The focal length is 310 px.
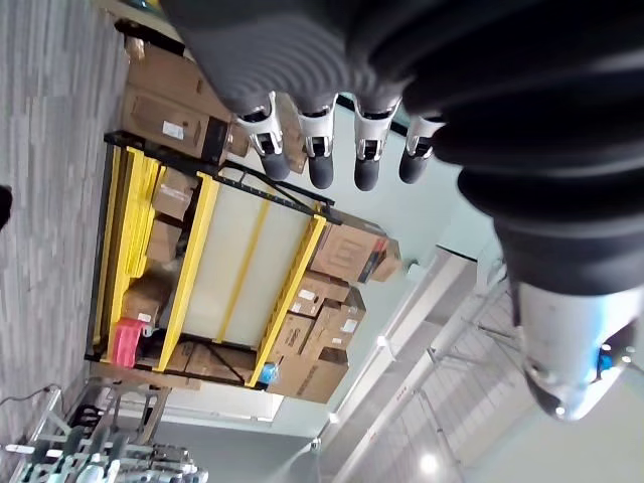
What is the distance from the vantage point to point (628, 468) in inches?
69.84

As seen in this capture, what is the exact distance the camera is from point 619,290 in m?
0.064

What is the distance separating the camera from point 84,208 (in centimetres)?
155.6

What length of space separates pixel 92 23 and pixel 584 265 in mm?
1675

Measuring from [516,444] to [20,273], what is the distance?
3.190m

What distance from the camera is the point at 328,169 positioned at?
192 mm

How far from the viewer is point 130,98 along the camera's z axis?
5.033ft

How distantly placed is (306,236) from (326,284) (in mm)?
367

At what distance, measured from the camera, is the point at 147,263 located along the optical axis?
199.4 centimetres

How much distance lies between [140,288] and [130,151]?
0.944 meters

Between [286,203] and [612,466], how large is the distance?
2530 mm

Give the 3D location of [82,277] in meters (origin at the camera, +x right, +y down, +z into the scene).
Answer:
(-1.399, 0.112, 1.769)

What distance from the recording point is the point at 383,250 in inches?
85.64

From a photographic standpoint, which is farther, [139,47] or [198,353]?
[198,353]

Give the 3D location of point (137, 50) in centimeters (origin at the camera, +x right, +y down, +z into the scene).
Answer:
(-87.7, -94.9, 143.1)

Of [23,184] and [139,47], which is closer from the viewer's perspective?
[23,184]

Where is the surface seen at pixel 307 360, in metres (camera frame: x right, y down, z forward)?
(-0.181, 0.880, 2.646)

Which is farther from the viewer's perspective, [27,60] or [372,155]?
[27,60]

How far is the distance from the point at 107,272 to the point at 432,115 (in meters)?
2.386

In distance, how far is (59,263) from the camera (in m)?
1.507

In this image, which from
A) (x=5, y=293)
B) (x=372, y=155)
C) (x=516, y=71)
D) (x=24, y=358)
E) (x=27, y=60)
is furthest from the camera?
(x=24, y=358)

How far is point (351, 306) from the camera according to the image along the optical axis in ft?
7.807

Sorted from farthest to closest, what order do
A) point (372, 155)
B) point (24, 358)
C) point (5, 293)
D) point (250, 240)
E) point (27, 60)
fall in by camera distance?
point (250, 240) → point (24, 358) → point (5, 293) → point (27, 60) → point (372, 155)
